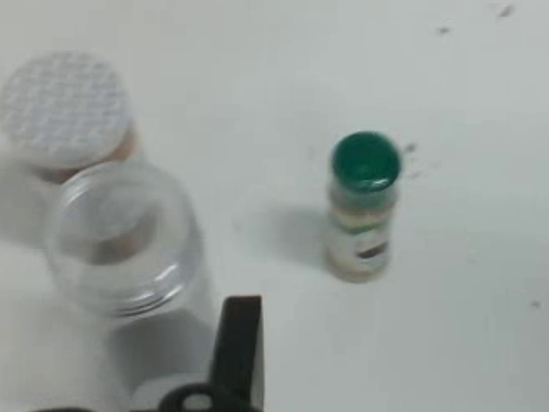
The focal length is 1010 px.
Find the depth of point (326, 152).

~63.4 cm.

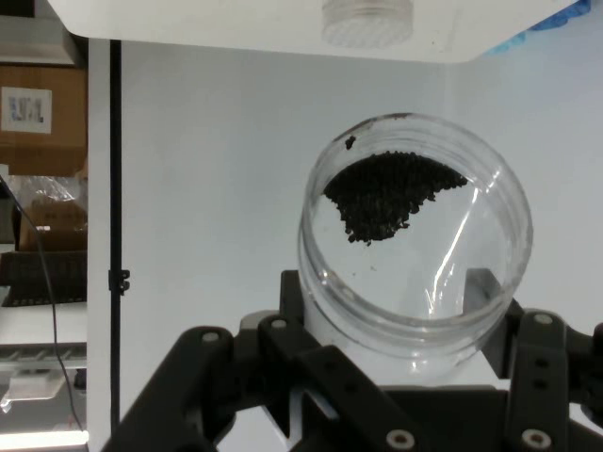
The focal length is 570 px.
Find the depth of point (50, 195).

~142.4 cm.

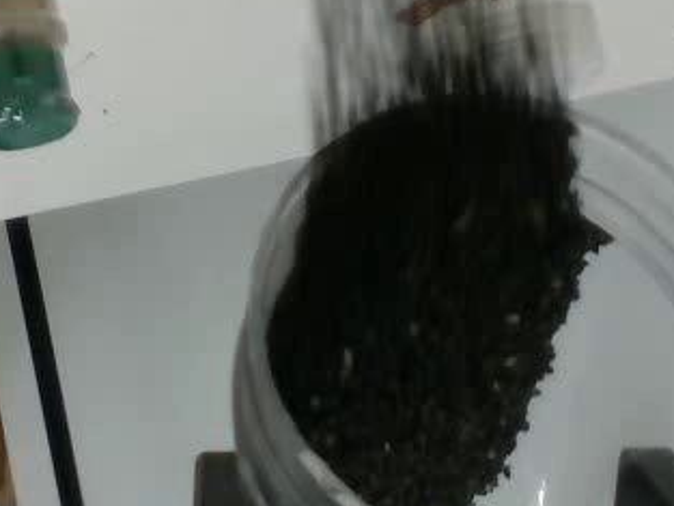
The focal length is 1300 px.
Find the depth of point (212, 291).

~116.2 cm.

